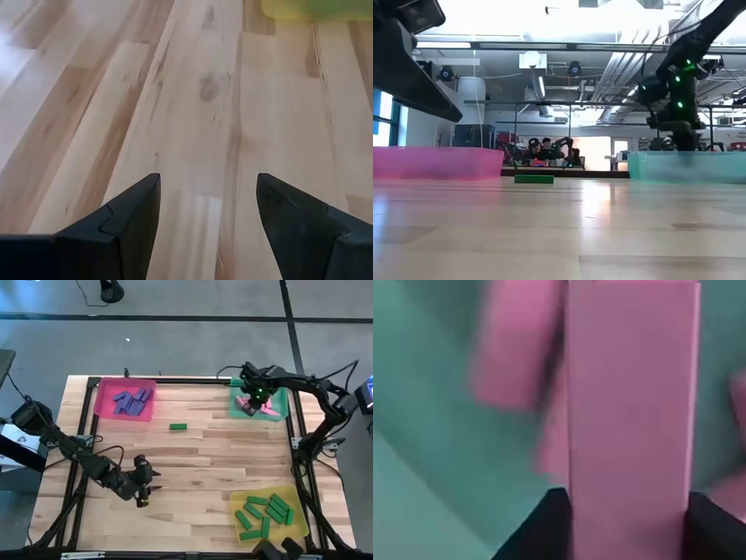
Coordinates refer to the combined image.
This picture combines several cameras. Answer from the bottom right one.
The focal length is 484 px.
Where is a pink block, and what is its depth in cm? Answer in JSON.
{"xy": [628, 432], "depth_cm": 9.1}
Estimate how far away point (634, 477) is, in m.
0.09
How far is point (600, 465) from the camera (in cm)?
9.3
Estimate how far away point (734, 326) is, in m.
0.15
